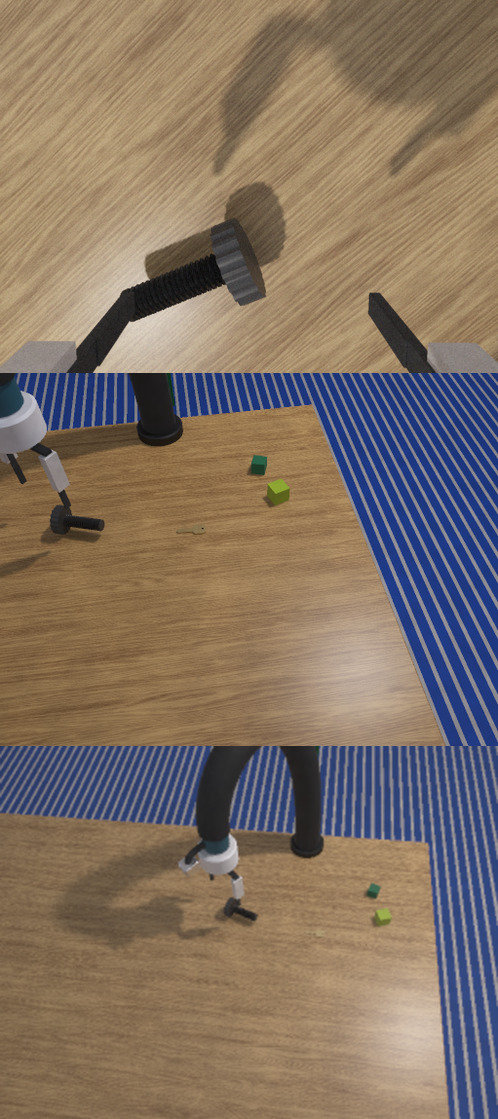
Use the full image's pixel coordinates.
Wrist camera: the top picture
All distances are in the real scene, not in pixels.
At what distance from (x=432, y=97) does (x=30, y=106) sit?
0.24 metres

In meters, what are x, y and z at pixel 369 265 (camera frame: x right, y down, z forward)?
(0.077, 0.051, 0.228)

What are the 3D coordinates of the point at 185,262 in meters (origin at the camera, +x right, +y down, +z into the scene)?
(-0.041, 0.049, 0.230)

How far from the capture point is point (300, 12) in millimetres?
205

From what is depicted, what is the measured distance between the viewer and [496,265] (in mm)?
227

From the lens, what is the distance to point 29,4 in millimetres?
207

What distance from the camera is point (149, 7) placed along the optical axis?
0.677 feet

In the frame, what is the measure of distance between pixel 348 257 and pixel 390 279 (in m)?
0.03

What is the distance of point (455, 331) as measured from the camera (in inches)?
9.22

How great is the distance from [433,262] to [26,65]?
27.9 centimetres

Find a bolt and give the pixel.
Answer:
[206,274]

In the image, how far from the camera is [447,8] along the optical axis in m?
0.20

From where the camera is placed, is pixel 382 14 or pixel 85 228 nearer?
pixel 382 14

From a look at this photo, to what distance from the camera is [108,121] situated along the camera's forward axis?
21.7 cm

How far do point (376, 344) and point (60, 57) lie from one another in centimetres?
26.9

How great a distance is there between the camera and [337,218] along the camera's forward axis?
224mm

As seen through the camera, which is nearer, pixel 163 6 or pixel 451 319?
pixel 163 6
